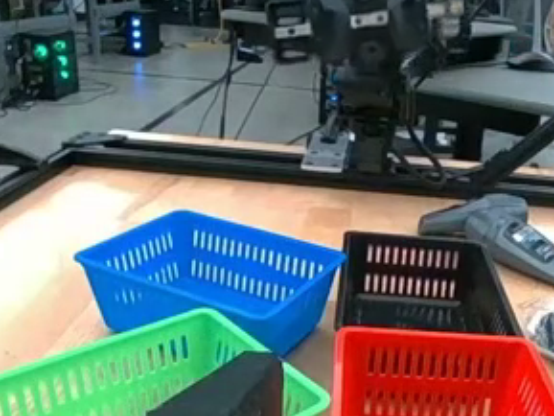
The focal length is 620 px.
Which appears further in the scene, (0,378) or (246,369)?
(0,378)

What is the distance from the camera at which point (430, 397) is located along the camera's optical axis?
1.158ft

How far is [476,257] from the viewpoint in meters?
0.49

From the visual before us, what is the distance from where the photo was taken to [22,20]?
3793 mm

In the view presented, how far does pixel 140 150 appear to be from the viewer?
0.85 m

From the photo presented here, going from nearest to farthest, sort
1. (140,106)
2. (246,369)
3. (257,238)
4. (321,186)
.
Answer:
(246,369)
(257,238)
(321,186)
(140,106)

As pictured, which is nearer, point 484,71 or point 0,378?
point 0,378

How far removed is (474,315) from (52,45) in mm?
3721

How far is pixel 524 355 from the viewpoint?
12.95 inches

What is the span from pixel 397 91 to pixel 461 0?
15.0cm

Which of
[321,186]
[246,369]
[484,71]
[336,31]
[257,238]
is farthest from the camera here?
[484,71]

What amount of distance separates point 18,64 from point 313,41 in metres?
3.65

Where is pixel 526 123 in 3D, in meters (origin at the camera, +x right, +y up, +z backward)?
(0.461, 0.157, -1.111)

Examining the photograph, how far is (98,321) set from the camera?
46.8 centimetres

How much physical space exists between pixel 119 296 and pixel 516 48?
149.6 cm

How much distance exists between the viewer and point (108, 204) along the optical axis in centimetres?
69.6

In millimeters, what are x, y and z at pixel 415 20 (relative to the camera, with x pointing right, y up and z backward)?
(123, 166, -549)

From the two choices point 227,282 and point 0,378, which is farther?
point 227,282

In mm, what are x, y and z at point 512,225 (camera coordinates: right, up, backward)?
(226, -16, -571)

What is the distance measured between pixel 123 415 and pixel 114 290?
0.11 metres

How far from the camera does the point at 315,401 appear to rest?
0.29m

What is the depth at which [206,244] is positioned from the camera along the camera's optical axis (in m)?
0.51

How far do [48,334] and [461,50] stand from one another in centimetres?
122.8
